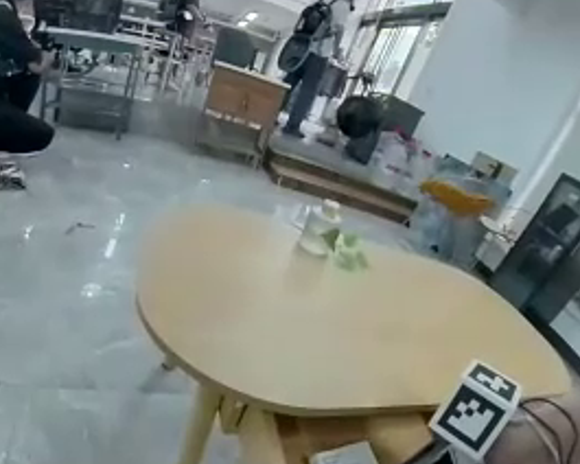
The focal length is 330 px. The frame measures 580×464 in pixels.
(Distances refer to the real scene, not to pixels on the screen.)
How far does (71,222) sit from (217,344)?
53.19 inches

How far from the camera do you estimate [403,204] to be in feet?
11.559

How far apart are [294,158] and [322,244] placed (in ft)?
8.497

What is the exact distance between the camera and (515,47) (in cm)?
311.8

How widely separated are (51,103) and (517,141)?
166.53 inches

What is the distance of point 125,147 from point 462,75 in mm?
3783

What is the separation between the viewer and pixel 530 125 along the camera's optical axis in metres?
2.844

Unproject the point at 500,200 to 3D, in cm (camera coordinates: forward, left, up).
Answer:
(279.6, -191.3, 37.7)

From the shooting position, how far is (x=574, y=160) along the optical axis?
8.149 ft

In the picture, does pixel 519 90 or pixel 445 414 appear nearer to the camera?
pixel 445 414

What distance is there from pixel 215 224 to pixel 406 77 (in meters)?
5.732

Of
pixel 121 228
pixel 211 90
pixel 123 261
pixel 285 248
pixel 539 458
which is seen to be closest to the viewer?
pixel 539 458

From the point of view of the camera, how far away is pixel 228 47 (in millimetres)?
3018

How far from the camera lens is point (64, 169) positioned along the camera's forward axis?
1825mm

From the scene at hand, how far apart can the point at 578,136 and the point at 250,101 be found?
2.896 meters

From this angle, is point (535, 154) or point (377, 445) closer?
point (377, 445)

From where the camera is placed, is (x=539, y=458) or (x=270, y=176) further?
(x=270, y=176)

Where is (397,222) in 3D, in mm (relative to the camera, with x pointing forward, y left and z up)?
(3367, -1099, 128)

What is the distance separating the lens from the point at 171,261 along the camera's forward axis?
459 mm

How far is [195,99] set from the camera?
10.551 feet

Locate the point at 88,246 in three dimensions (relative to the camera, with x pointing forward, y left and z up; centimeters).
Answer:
(123.4, 80.3, -2.4)

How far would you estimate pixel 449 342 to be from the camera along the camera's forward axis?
1.732 feet

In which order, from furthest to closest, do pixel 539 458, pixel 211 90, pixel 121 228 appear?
pixel 211 90
pixel 121 228
pixel 539 458
